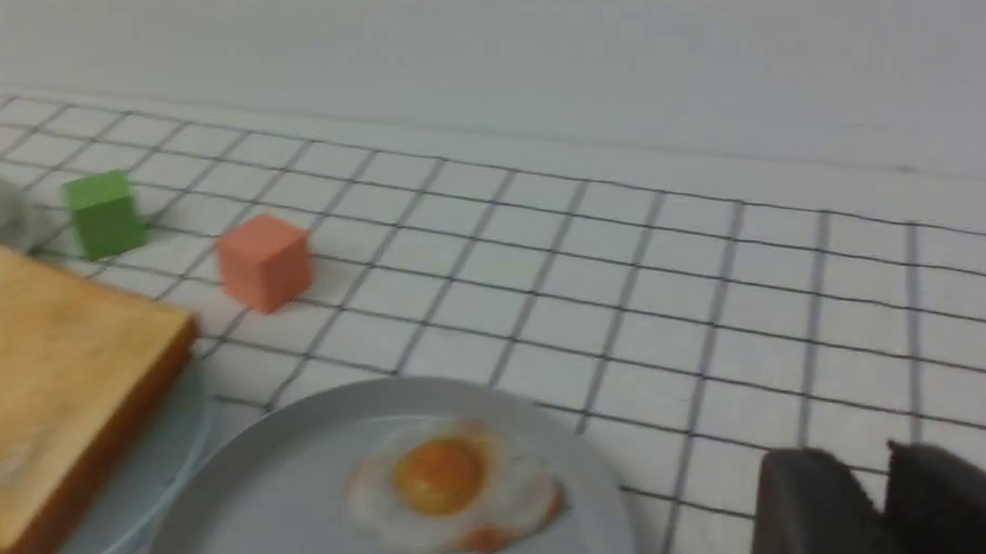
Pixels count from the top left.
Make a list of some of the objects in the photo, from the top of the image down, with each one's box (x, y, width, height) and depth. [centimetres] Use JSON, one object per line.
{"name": "green cube", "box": [63, 170, 83, 89], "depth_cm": 55.1}
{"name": "red cube", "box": [217, 215, 96, 99], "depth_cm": 49.9}

